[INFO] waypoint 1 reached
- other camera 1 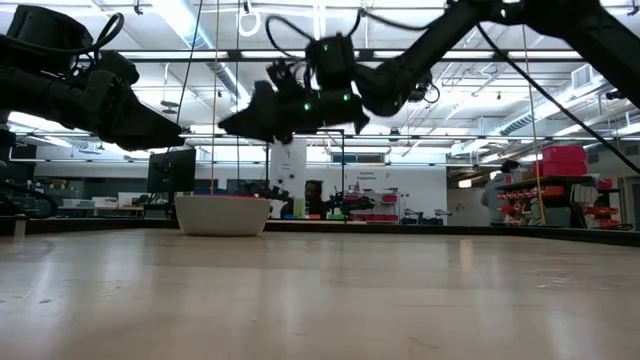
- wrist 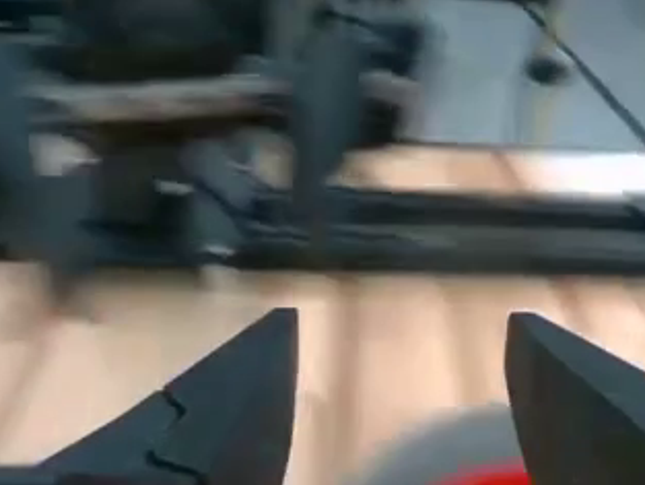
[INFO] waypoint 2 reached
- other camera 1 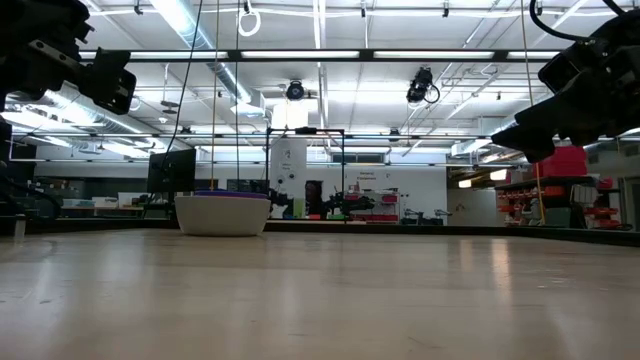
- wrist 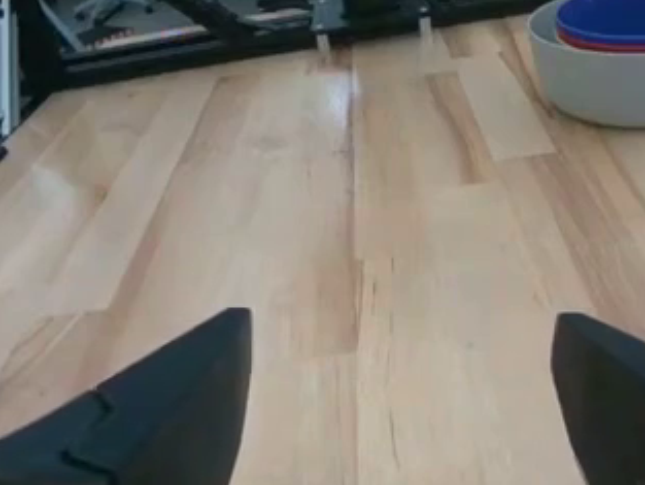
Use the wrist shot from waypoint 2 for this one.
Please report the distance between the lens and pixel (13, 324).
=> 379 mm.
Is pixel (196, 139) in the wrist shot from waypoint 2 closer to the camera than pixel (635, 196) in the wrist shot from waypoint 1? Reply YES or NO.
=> NO.
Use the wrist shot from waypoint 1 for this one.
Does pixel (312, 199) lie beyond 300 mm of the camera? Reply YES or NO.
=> NO.
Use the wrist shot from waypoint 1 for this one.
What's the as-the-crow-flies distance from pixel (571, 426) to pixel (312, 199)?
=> 125 mm.
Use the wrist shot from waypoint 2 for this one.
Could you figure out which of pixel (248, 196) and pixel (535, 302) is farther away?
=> Pixel (248, 196).
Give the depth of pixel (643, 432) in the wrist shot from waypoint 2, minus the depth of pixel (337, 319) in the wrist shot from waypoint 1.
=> -296 mm.
